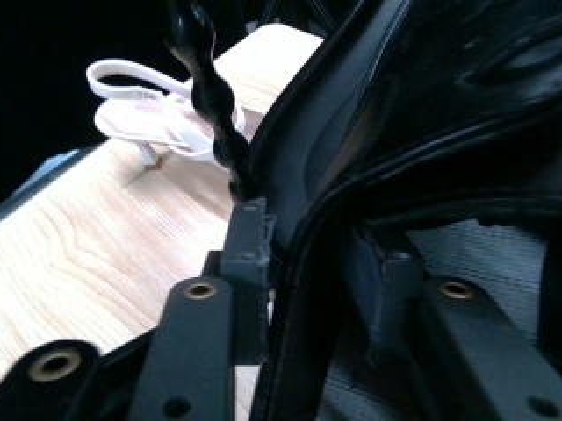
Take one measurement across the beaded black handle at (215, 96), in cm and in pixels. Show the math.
True size ≈ 1.6 cm
Endpoints: (192, 104), (232, 92)
Size in the image = √((232 - 192)² + (104 - 92)²) = 42 px
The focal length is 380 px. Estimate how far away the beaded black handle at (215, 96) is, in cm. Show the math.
Distance from the camera = focal length · true size / size in the image = 380 · 1.6 / 42 = 14.5 cm
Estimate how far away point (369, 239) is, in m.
0.081
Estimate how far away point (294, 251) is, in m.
0.084
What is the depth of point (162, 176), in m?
0.370
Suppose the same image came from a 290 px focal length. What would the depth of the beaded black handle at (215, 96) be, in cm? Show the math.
Distance from the camera = focal length · true size / size in the image = 290 · 1.6 / 42 = 11.0 cm
